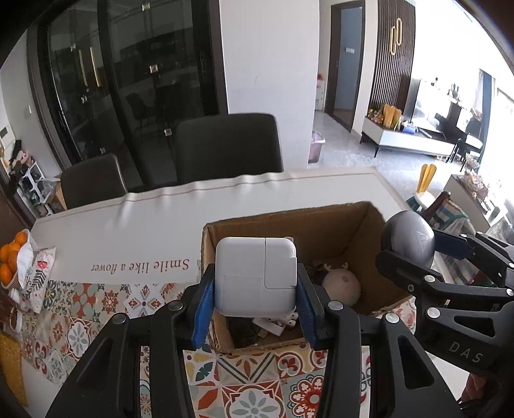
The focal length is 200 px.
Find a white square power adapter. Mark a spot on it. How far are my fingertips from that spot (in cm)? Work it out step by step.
Where the fingertips would meet: pixel (254, 270), depth ≈ 13.1 cm
White square power adapter: pixel (255, 276), depth ≈ 9.7 cm
Forward = object depth − fingertip depth = 9.7 − 13.1 = -3.4 cm
Right of the fingertips ≈ 0.0 cm
Down from the fingertips ≈ -0.6 cm
Straight-line distance = √(forward² + right² + down²) = √((-3.4)² + 0.0² + (-0.6)²) = 3.5 cm
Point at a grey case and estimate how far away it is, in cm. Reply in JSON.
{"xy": [410, 238], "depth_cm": 10.3}
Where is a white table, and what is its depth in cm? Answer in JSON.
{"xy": [128, 231], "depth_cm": 42.5}
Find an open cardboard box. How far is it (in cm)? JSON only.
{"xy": [340, 221], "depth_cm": 26.6}
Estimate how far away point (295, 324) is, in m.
0.275
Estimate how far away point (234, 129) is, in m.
0.628
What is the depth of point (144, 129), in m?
1.199
